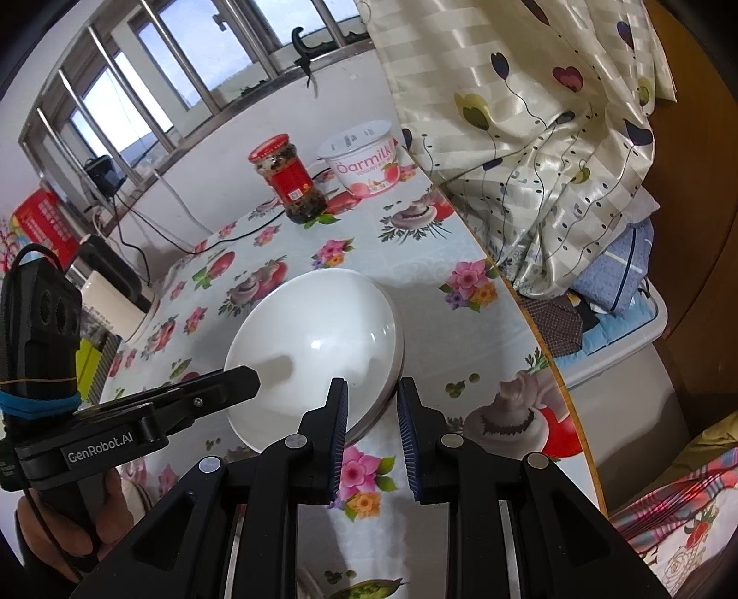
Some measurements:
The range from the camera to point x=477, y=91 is 0.285 meters.
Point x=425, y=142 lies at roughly 0.425 meters from the camera.
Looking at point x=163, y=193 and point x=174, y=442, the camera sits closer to point x=174, y=442.
